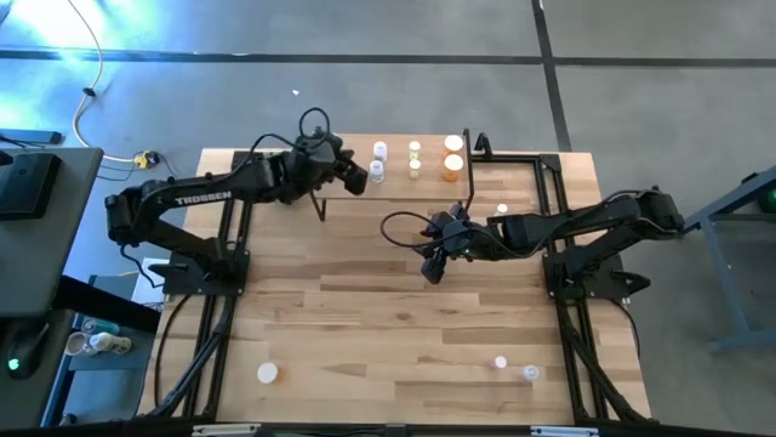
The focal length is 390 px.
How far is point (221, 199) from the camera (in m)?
0.71
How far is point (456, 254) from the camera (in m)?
0.80
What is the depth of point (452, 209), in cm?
85.3
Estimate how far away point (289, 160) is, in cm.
74.3
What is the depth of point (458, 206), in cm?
85.3
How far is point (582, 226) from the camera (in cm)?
67.5
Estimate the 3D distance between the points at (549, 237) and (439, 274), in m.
0.23
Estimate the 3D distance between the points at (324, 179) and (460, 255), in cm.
32.5
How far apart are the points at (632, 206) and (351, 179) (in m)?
0.53
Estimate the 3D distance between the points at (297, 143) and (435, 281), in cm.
42.6
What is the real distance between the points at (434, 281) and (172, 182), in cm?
52.6
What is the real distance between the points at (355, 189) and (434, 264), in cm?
23.0
